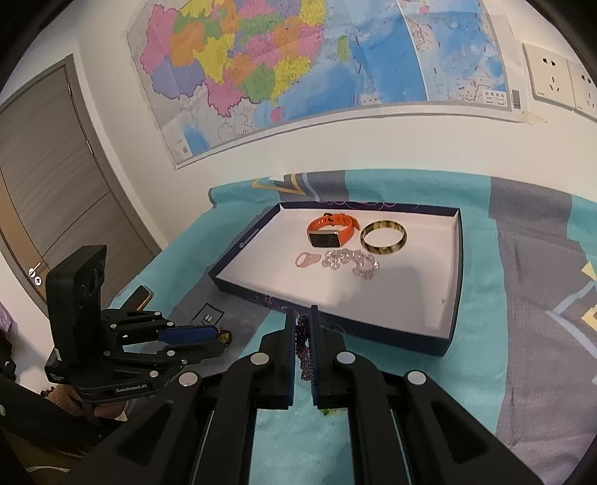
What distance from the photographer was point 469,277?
195 millimetres

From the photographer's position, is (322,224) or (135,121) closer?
(322,224)

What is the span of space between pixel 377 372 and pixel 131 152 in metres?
1.26

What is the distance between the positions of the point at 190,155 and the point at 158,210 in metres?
0.64

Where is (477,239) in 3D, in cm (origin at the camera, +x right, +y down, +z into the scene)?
(22.3, -2.3, 22.3)

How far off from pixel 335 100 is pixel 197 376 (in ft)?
1.30

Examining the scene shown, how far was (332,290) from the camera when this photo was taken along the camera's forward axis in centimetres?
25.0

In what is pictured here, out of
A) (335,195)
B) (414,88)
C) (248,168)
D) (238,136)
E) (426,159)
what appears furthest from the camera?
(248,168)

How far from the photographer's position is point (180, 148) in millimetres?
605

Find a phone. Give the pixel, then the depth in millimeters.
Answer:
(140, 297), 365 millimeters

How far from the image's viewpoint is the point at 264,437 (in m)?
0.15

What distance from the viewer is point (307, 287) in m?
0.27

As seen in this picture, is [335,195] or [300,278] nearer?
[300,278]

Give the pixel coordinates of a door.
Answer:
[49,187]

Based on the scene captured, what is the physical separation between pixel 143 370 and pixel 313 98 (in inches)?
17.03

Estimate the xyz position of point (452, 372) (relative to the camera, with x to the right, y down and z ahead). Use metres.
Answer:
(0.124, 0.093, 0.138)

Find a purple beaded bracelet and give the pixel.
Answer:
(303,345)

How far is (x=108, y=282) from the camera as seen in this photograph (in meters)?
1.06

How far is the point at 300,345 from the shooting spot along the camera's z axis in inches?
4.55

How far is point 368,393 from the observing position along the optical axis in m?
0.06
